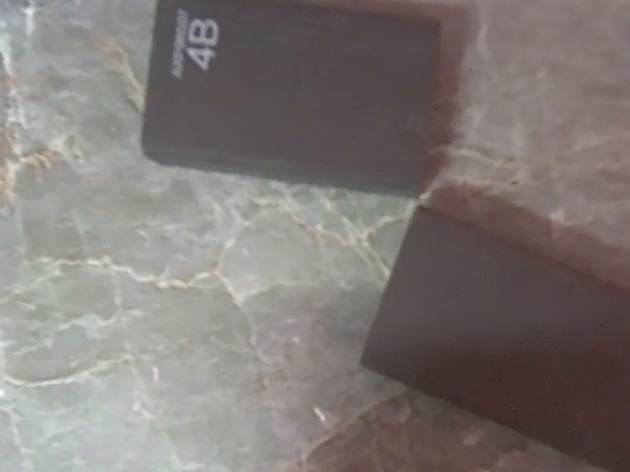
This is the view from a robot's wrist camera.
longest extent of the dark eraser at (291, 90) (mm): 44
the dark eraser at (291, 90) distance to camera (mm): 90
